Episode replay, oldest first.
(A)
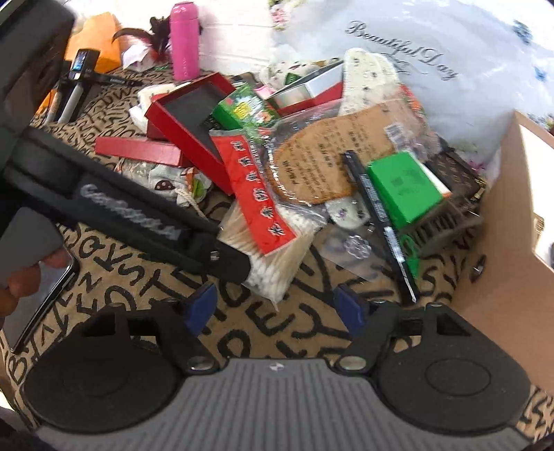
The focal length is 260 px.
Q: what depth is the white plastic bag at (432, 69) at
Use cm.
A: Around 24.5 centimetres.
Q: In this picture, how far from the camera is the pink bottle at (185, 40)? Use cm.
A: It's about 41.8 centimetres away.
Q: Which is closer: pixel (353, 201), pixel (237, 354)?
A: I'd say pixel (237, 354).
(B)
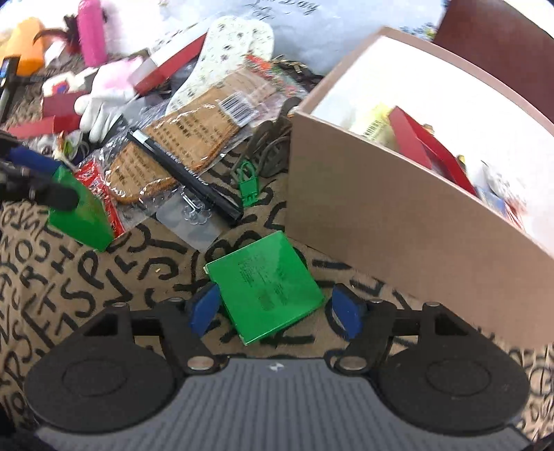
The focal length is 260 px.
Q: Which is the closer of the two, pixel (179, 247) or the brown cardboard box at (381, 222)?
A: The brown cardboard box at (381, 222) sits closer.
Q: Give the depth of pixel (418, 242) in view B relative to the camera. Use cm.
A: About 13.2 centimetres.
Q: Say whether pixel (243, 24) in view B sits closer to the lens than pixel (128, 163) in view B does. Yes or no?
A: no
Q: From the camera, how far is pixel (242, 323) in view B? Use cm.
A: I'd estimate 14.8 centimetres.
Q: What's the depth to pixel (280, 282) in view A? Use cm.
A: Maybe 19.0 centimetres.
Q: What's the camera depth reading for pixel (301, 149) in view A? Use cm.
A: Somewhere near 22.9 centimetres.
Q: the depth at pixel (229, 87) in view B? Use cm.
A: The depth is 24.8 centimetres.
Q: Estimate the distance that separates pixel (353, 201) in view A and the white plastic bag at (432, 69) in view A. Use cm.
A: That's roughly 22.6 centimetres.
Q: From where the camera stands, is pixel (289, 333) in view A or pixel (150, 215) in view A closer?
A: Pixel (150, 215) in view A.
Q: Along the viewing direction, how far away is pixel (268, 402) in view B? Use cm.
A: Around 4.4 centimetres.
